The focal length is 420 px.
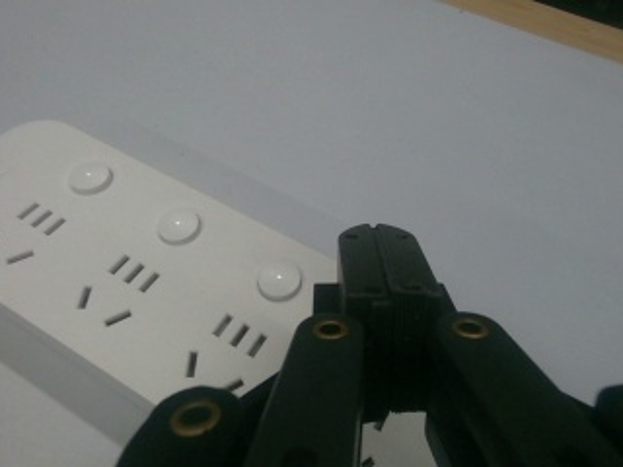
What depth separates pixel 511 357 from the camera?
0.062 m

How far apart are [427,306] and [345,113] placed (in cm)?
18.1

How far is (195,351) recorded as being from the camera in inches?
4.93

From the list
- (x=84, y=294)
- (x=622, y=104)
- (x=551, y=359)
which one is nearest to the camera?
(x=84, y=294)

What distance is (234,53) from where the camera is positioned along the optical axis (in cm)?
26.1

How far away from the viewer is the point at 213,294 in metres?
0.136

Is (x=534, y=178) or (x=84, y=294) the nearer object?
(x=84, y=294)

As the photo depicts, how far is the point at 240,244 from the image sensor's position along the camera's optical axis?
14.8 cm

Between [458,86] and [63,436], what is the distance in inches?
10.23

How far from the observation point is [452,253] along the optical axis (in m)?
0.189

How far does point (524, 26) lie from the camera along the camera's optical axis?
302 mm

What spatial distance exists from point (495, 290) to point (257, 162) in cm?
12.6

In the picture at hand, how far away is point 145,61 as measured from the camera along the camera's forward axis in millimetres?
252

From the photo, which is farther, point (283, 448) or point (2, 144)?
point (2, 144)

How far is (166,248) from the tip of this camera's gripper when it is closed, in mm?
70

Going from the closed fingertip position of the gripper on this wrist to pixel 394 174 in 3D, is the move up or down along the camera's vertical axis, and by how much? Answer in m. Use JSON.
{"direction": "up", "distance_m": 0.037}

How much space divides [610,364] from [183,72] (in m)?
0.256

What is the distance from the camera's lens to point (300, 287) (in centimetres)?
13.8

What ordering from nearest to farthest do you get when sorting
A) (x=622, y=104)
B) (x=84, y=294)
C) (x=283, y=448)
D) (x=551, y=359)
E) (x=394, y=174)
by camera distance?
(x=283, y=448) < (x=84, y=294) < (x=551, y=359) < (x=394, y=174) < (x=622, y=104)

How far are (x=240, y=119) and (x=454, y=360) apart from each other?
19.4cm

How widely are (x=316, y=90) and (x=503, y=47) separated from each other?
0.462ft

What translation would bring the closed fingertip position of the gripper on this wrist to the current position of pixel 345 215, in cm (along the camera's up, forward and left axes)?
(1.5, 8.6, -0.3)

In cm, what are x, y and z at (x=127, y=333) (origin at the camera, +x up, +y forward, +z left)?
(-3.0, 12.7, 5.5)

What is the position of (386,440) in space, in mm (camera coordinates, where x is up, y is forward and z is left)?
(-46, 93, -17)

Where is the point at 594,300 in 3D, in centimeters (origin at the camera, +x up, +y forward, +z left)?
(-2.9, 17.9, -12.3)

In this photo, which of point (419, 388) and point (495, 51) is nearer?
point (419, 388)

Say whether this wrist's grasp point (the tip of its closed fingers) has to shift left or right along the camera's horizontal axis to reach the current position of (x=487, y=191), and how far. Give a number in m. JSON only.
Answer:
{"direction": "right", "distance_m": 0.076}
